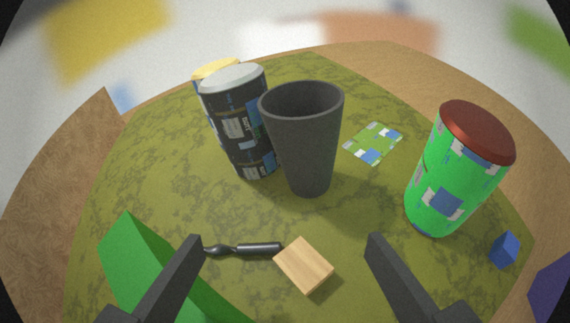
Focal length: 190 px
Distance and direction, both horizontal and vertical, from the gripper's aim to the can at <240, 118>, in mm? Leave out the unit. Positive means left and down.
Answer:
[38, -71]
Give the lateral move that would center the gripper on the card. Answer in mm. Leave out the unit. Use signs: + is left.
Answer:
-121
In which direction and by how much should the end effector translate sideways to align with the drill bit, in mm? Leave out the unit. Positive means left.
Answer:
34
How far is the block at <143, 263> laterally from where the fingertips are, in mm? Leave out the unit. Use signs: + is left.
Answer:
98
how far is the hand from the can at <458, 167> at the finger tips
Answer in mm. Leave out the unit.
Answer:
120
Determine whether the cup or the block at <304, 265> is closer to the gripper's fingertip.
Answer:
block
